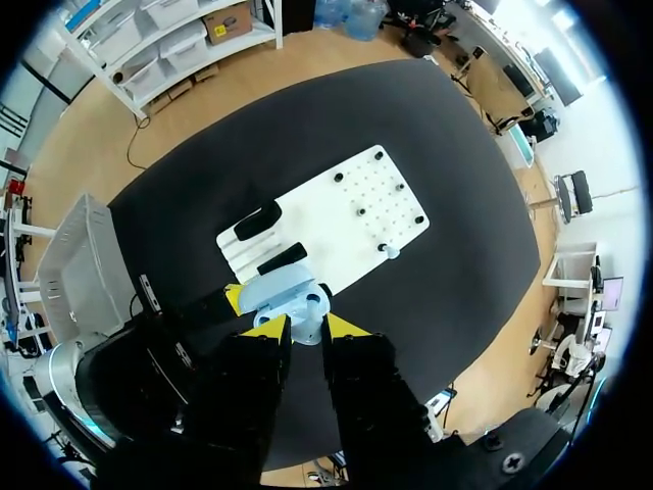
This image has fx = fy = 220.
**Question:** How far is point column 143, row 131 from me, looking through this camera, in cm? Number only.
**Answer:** 101.6

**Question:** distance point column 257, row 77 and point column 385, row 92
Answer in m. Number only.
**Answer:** 1.207

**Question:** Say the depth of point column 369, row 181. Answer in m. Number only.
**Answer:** 0.315

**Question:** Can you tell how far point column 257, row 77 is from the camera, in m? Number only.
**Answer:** 1.104

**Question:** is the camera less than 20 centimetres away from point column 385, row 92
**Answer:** no

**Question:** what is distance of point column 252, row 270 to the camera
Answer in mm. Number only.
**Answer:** 289

